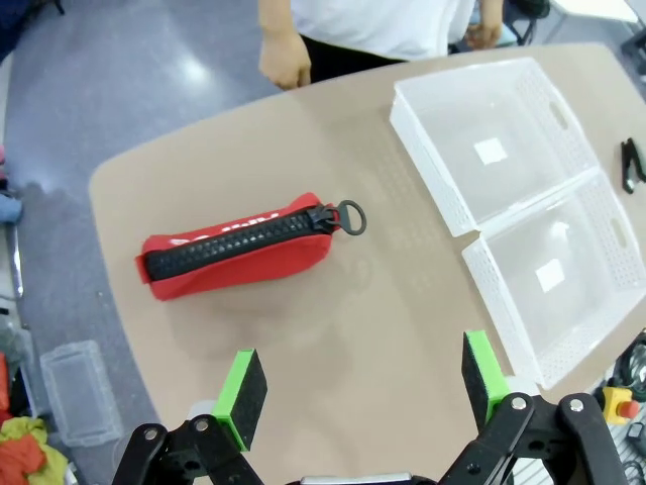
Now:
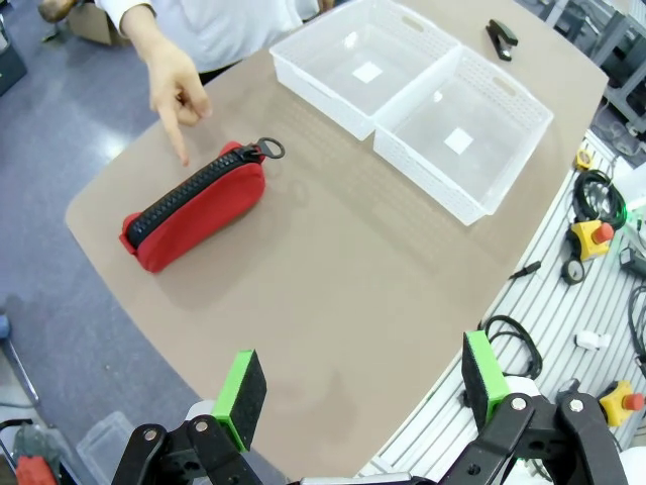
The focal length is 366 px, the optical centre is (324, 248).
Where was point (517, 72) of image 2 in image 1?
[633, 212]
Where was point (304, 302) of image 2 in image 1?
[316, 398]
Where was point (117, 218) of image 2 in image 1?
[148, 211]
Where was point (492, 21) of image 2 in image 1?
[630, 140]
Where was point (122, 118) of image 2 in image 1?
[210, 52]
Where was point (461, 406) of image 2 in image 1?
out of view
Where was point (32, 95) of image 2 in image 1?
out of view
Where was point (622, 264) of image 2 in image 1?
[628, 436]
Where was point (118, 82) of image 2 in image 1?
[220, 13]
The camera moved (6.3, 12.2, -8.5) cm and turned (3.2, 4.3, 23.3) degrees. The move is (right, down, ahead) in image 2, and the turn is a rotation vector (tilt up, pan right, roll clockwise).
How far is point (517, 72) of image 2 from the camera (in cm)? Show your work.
Same point in image 1: (633, 212)
Lens distortion: too large to triangulate
Depth by eye ≈ 67.0 cm
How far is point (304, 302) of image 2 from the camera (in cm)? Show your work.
Same point in image 1: (316, 398)
Lens distortion: too large to triangulate
Depth by eye ≈ 48.3 cm
